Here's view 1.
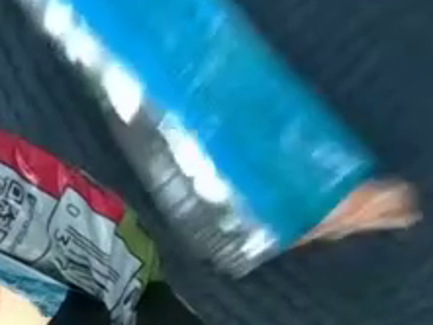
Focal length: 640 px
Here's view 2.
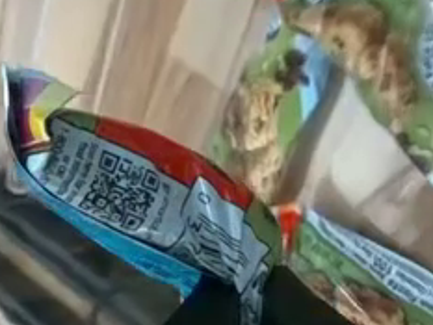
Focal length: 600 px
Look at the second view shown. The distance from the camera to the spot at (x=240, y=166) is 10 inches.
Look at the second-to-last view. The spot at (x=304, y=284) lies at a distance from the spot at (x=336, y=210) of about 1 inch.
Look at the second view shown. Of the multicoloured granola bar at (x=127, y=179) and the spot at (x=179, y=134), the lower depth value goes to the multicoloured granola bar at (x=127, y=179).
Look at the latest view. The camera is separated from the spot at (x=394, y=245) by 9 inches.
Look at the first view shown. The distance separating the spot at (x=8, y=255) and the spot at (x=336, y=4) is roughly 3 inches.
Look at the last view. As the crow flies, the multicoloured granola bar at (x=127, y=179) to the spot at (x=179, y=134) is 6 inches.
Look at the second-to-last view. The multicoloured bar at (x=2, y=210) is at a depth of 4 inches.
